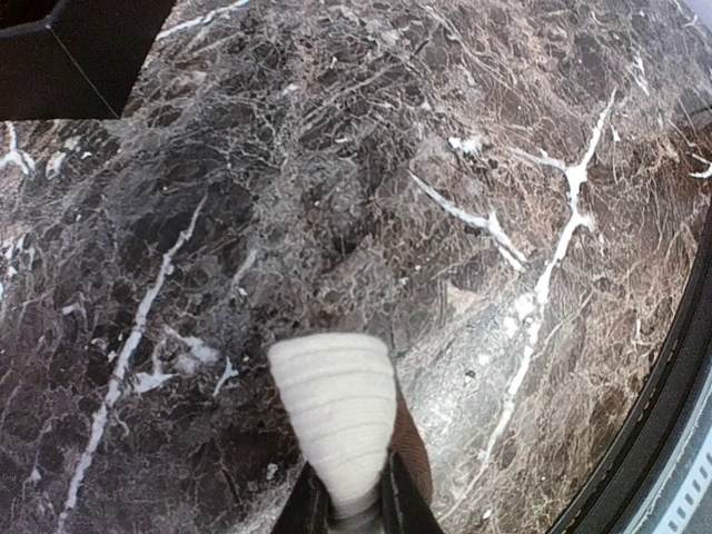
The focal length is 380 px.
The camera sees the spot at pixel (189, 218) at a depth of 16 centimetres.
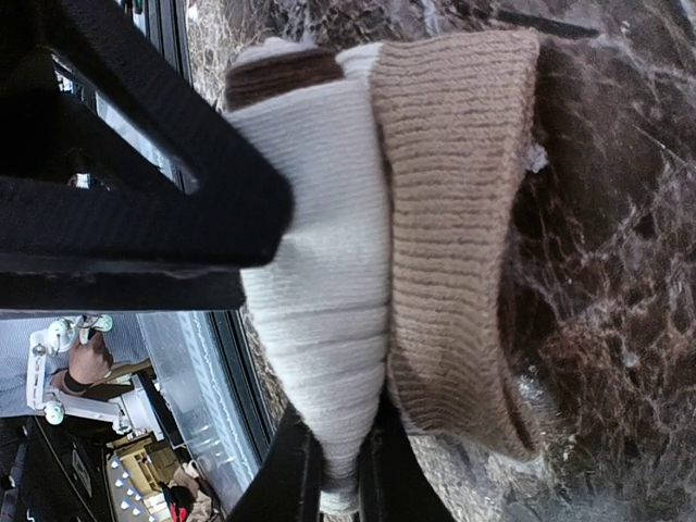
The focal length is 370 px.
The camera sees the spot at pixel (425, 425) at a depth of 7 centimetres.
